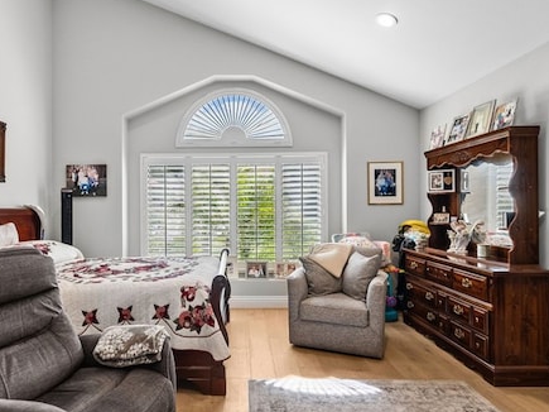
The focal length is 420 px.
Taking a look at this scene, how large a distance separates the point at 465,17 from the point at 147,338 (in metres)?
3.10

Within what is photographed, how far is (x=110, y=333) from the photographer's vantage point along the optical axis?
6.83ft

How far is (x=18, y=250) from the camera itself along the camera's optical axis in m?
1.88

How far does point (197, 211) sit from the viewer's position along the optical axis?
17.2 ft

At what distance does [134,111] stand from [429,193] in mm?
3516

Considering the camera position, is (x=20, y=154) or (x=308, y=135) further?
(x=308, y=135)

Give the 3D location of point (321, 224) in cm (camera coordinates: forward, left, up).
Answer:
(535, -57, -23)

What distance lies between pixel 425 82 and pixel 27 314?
4138 millimetres

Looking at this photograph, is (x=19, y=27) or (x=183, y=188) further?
(x=183, y=188)

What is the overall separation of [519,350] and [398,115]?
3.00m

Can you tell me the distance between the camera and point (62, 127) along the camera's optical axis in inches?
191

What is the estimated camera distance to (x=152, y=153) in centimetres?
518

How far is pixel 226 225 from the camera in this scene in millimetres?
5269

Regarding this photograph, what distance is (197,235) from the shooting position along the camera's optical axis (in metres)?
5.23

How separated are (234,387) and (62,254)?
2071 mm

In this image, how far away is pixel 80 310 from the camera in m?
2.80

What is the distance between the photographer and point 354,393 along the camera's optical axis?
9.51 ft

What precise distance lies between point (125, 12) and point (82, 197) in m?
2.32

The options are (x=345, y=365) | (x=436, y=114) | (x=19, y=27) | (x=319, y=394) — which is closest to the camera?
(x=319, y=394)

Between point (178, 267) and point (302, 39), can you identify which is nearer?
point (178, 267)

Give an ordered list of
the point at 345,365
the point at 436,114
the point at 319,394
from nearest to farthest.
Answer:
the point at 319,394 < the point at 345,365 < the point at 436,114

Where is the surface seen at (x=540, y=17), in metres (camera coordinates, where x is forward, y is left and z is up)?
(2.95, -1.75, 1.25)

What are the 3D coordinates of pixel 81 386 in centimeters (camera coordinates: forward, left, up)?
(181, 87, -81)
